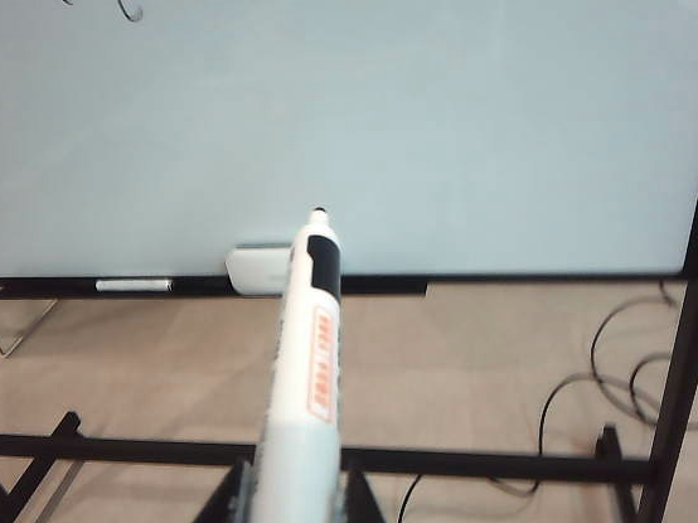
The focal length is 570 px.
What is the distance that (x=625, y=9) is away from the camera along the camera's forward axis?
0.486 metres

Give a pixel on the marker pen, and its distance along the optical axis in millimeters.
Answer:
(306, 385), 113 millimeters

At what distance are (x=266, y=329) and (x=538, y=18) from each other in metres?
1.364

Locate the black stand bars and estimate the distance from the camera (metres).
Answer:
(447, 456), 0.861 metres

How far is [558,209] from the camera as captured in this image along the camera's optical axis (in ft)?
1.979

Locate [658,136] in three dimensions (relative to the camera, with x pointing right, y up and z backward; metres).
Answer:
(0.293, 0.118, -0.542)

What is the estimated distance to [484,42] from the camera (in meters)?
0.521

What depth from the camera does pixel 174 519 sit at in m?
1.246

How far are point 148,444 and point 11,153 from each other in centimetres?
53.7

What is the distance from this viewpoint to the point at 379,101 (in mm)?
570

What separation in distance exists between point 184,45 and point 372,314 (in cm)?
122.1

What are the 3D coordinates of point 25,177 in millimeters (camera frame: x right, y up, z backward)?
(-394, 103, -703)

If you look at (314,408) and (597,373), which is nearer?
(314,408)

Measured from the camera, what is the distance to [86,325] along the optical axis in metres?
1.894

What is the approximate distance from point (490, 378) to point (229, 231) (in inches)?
37.37

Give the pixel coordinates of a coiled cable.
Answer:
(629,385)

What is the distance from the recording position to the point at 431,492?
1.199m

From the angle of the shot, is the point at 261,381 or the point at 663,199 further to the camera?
the point at 261,381

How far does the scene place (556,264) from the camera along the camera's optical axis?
64.2cm

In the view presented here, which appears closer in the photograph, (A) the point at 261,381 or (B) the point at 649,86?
(B) the point at 649,86
